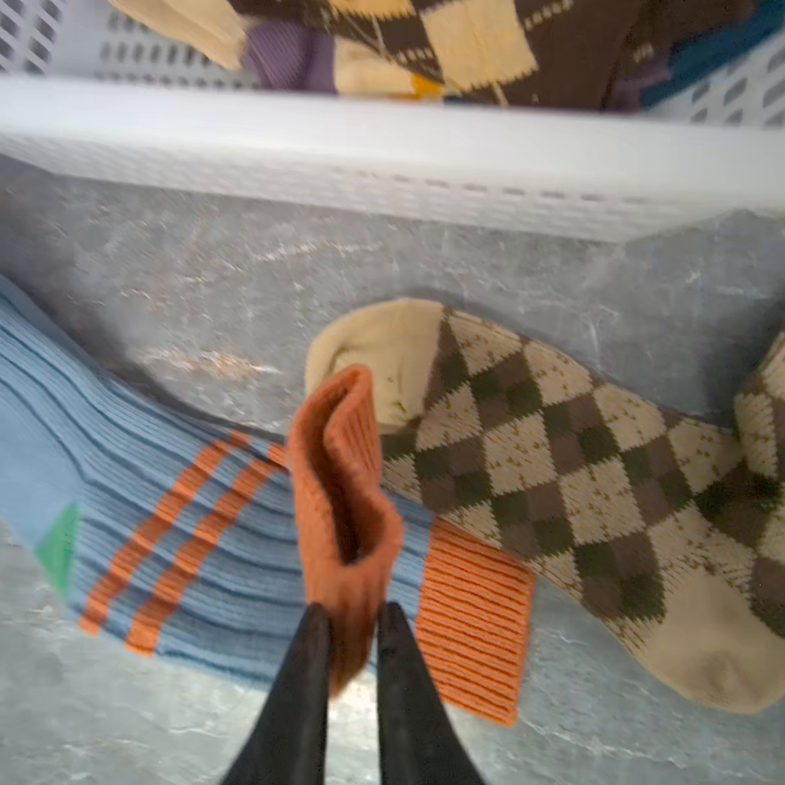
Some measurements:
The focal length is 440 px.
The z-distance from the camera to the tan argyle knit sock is 151 mm.
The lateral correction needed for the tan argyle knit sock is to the right.
